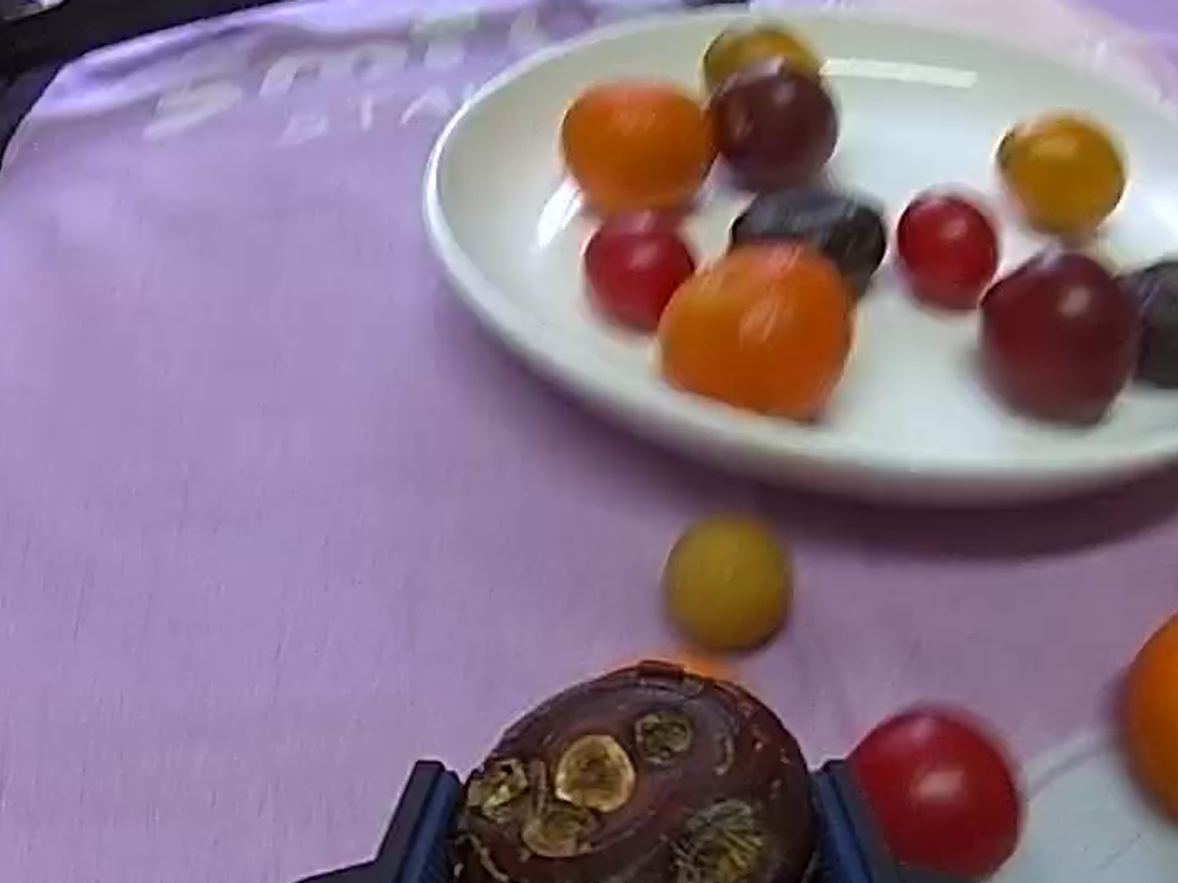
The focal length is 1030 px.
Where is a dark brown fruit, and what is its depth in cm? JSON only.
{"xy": [629, 858], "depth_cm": 10.0}
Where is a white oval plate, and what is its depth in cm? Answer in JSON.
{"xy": [915, 424], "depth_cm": 23.5}
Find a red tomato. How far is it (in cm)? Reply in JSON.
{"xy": [944, 792], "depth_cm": 15.6}
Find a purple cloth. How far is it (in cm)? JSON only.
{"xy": [39, 581], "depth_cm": 21.5}
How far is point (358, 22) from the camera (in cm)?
41.9
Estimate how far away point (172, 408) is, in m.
0.25
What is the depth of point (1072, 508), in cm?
22.3
